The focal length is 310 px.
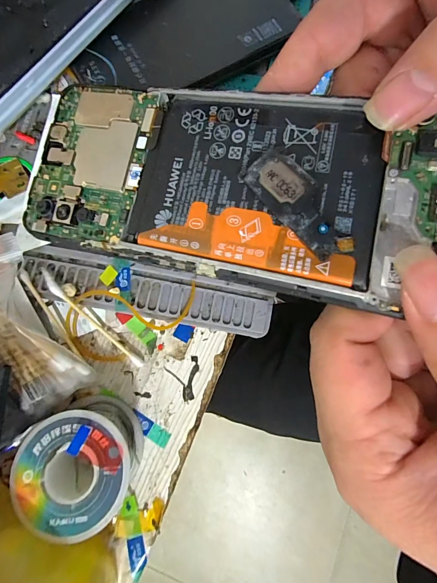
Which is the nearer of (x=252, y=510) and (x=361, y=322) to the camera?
(x=361, y=322)

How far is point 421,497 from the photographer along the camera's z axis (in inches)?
3.58

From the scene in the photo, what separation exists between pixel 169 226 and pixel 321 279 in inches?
2.27

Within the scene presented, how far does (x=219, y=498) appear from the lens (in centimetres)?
90.5

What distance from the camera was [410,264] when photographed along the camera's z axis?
87 millimetres

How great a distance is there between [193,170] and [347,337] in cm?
8.0

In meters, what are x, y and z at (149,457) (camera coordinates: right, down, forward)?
(-0.038, 0.089, 0.193)

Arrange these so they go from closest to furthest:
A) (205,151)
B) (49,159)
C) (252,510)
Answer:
(205,151), (49,159), (252,510)

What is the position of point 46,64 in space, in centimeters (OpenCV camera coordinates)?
(-10.4, -13.9, 16.8)

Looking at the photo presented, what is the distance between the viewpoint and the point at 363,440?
0.097 m

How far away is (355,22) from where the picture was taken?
99 millimetres

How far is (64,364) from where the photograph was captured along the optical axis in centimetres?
17.6

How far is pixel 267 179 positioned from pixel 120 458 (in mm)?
146

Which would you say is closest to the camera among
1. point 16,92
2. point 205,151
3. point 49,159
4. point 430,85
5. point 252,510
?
point 430,85

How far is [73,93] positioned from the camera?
0.421 feet

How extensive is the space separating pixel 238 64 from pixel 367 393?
20.6 cm

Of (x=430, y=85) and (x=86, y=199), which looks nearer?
(x=430, y=85)

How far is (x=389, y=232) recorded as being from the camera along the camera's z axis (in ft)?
0.325

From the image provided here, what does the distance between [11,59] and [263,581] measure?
3.770 feet

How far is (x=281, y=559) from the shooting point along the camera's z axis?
911 millimetres

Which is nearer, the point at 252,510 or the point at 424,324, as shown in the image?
the point at 424,324

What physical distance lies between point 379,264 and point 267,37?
184 millimetres

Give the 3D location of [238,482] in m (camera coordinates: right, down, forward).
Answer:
(0.057, 0.483, 0.909)
